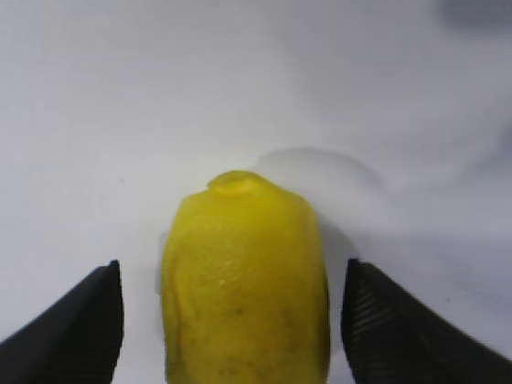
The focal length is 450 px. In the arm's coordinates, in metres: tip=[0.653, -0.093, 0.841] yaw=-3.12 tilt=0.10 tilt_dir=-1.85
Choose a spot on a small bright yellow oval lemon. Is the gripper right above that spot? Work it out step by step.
Small bright yellow oval lemon: at (243, 317)
Where the gripper would land: (231, 293)
Error right in the picture ~ 0.001 m
Error up in the picture ~ 0.008 m (measured in the arm's xy plane; from this camera angle, the point appears below the landing spot)
Picture right, in the arm's axes = (cos(yaw), sin(yaw)) = (cos(-3.12), sin(-3.12)) = (-1.000, -0.022)
Picture up, in the arm's axes = (-sin(yaw), cos(yaw)) = (0.022, -1.000)
Move = error right * picture right + error up * picture up = 0.001 * (-1.000, -0.022) + 0.008 * (0.022, -1.000) = (-0.001, -0.008) m
New position = tip + move = (0.653, -0.093) + (-0.001, -0.008) = (0.652, -0.101) m
Length of the move = sqrt((-0.001)**2 + (-0.008)**2) = 0.008 m
Lined up (within 0.02 m)? 0.008 < 0.02, so yes
